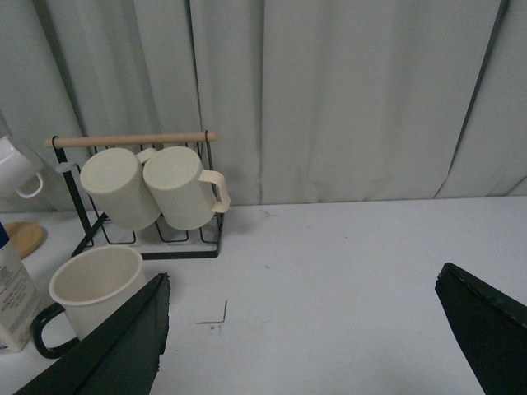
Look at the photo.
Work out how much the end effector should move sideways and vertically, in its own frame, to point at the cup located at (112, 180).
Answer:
left 20.0 cm and down 11.4 cm
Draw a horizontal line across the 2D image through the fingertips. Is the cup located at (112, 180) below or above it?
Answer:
above
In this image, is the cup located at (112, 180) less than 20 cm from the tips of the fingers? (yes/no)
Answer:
no
